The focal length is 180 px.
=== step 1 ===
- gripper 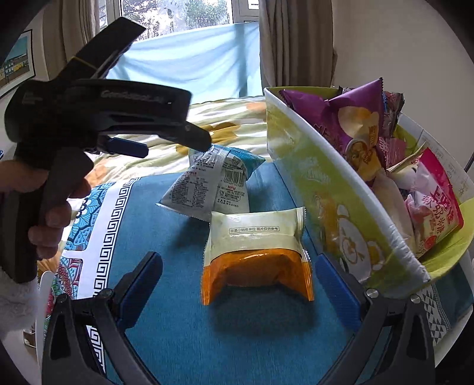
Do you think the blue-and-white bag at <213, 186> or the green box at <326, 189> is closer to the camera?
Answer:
green box
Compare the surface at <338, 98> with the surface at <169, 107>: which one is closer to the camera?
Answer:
surface at <169, 107>
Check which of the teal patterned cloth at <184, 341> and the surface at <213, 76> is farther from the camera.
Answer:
surface at <213, 76>
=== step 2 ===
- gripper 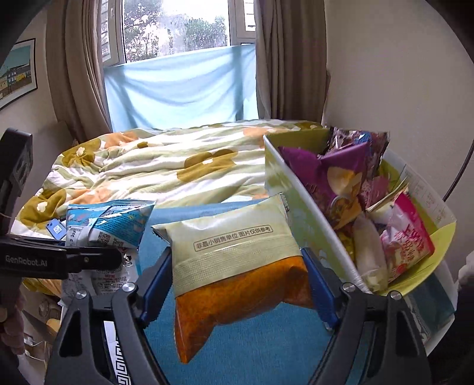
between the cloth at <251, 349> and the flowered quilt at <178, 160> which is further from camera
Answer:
flowered quilt
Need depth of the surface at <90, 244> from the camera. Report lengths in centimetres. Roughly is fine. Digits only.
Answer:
9
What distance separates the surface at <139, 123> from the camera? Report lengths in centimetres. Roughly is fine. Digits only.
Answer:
124
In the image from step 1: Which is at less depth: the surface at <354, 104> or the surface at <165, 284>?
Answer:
surface at <354, 104>
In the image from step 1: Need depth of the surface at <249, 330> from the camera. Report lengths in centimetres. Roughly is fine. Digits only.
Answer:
14
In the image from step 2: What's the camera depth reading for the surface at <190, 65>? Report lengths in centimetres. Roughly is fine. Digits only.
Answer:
102
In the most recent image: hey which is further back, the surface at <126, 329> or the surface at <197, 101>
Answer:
surface at <197, 101>
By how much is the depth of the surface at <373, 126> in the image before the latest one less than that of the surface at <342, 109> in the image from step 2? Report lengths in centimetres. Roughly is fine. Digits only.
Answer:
85
